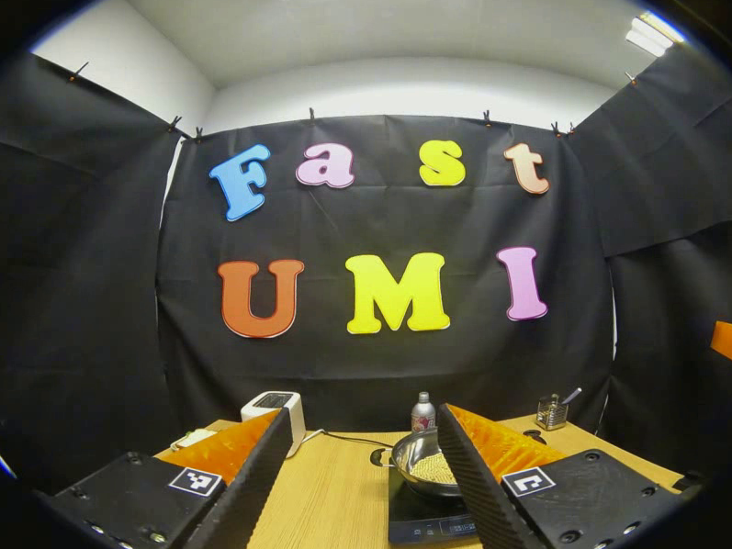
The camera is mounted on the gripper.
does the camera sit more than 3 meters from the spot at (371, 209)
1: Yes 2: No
2: No
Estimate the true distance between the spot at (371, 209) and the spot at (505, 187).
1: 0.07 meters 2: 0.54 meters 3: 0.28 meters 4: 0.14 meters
2: 0.54 meters
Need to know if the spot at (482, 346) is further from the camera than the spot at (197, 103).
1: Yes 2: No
2: No
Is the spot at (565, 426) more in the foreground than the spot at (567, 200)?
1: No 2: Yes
2: Yes
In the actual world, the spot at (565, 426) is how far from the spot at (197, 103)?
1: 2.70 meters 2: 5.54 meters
1: 2.70 meters
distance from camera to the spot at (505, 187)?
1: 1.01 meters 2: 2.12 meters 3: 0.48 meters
1: 1.01 meters
